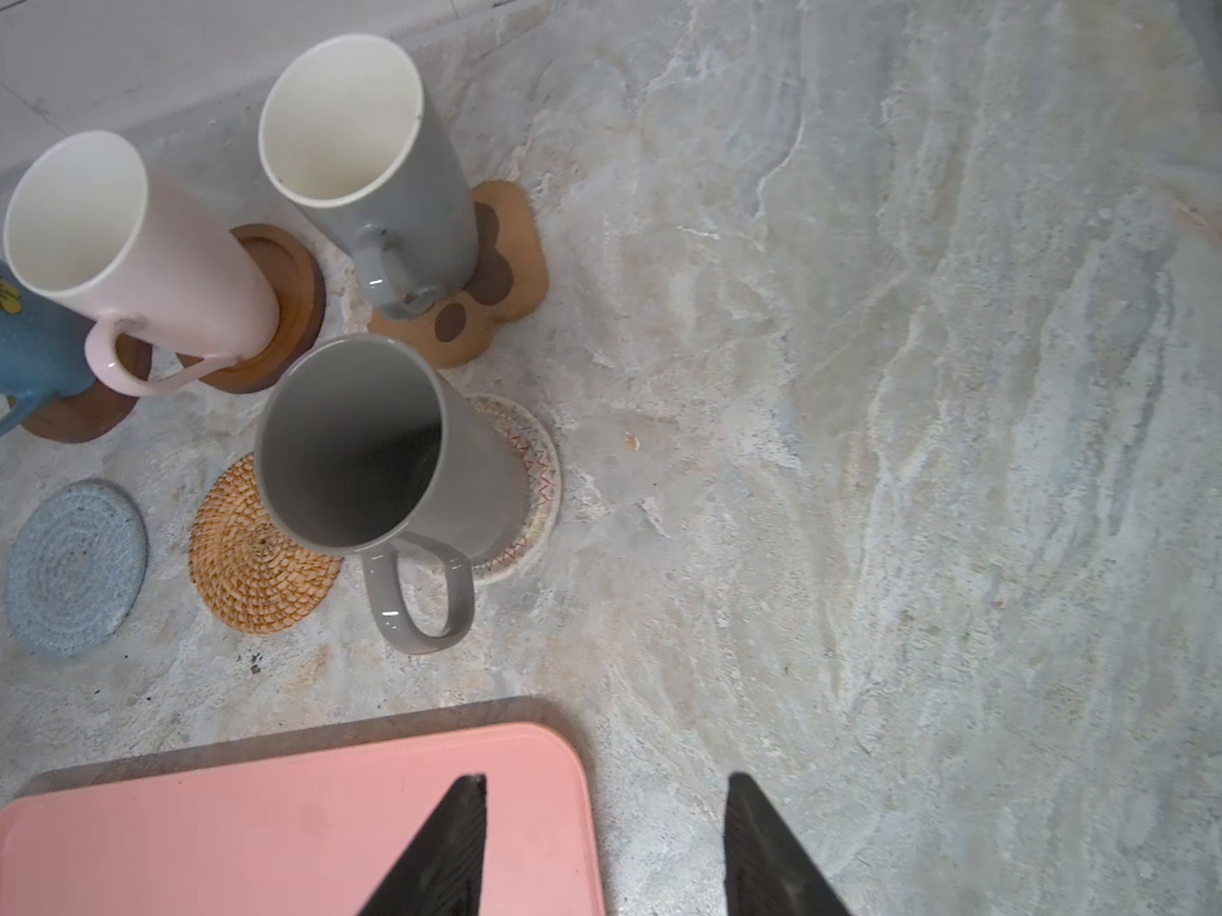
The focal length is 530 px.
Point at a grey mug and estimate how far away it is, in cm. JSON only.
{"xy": [355, 148], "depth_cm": 26.8}
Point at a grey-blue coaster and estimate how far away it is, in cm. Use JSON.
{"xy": [79, 556], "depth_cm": 35.1}
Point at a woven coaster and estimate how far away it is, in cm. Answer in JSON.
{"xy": [261, 578], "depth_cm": 32.8}
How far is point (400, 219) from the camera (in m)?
0.246
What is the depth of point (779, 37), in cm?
32.9
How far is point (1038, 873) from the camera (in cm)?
24.3
